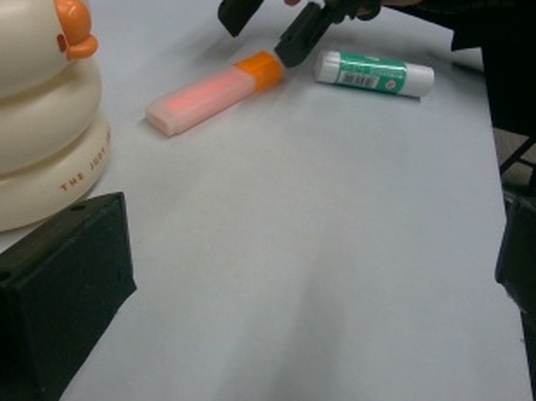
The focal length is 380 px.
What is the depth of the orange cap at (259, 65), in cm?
28.5
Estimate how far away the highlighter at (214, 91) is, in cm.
25.7
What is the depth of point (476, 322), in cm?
18.3
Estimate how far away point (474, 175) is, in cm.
26.8
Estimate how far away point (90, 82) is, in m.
0.162
